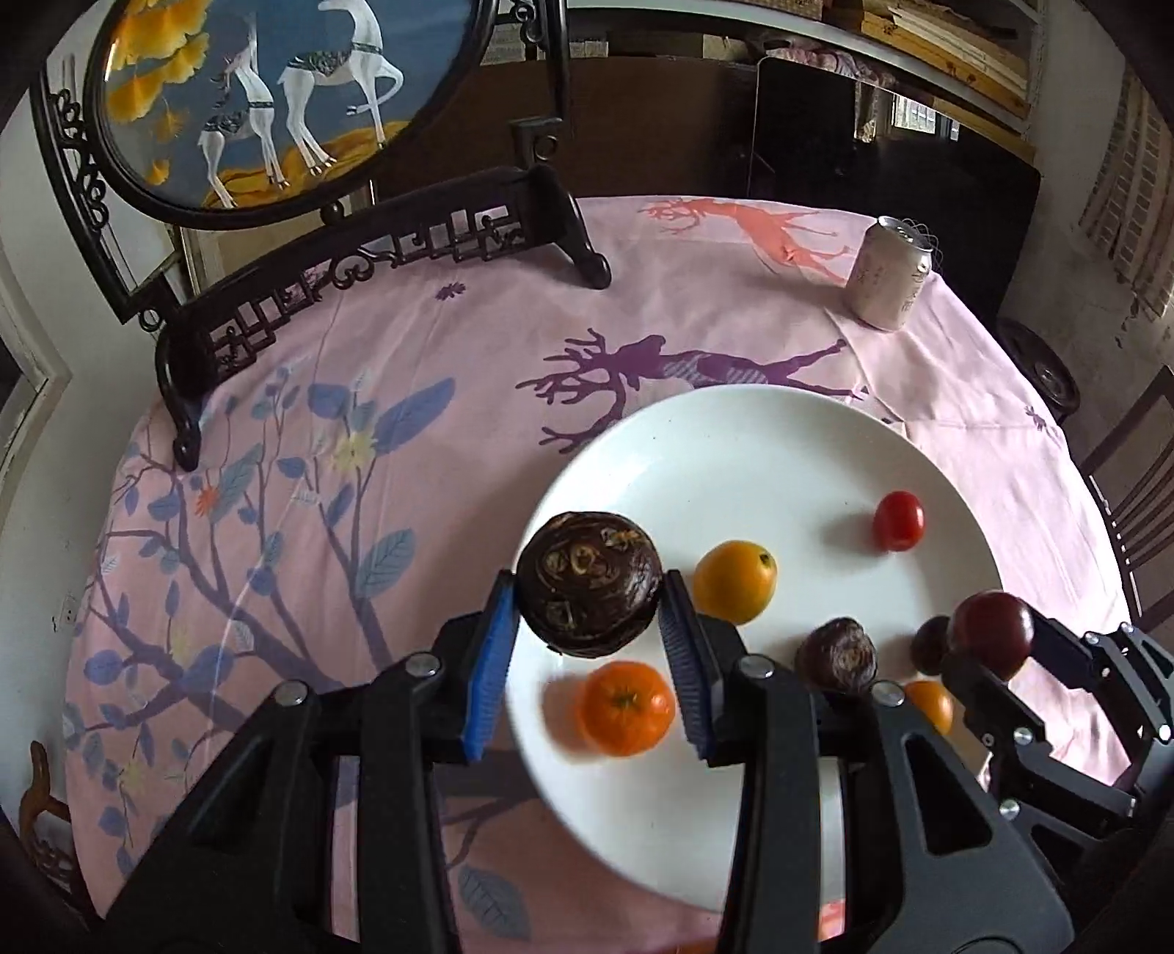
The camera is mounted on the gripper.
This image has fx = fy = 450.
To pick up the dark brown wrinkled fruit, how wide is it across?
3.7 cm
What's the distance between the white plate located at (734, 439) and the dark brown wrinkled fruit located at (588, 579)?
15.2 cm
